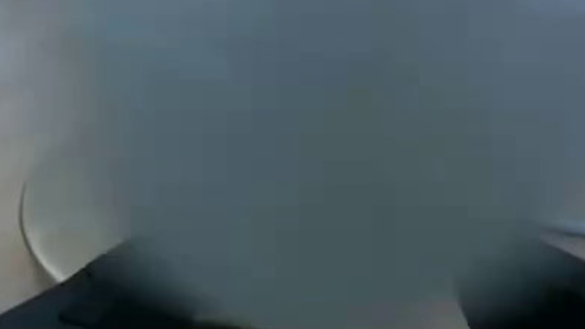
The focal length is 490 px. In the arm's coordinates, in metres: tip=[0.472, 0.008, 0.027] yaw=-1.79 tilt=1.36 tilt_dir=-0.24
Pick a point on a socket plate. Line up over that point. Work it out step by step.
Socket plate: at (57, 238)
Where the gripper would land: (309, 310)
Gap right in the picture ~ -0.067 m
Gap up in the picture ~ 0.013 m
Picture right, in the arm's axes = (cos(yaw), sin(yaw)) = (cos(-1.79), sin(-1.79)) = (-0.217, -0.976)
Picture up, in the arm's axes = (-sin(yaw), cos(yaw)) = (0.976, -0.217)
Move = gap right * picture right + gap up * picture up = -0.067 * (-0.217, -0.976) + 0.013 * (0.976, -0.217) = (0.027, 0.063) m
New position = tip + move = (0.472, 0.008) + (0.027, 0.063) = (0.499, 0.071) m
Length of the move = sqrt(0.027**2 + 0.063**2) = 0.069 m
Lined up to begin with (within 0.02 m)? 0.069 >= 0.02, so no
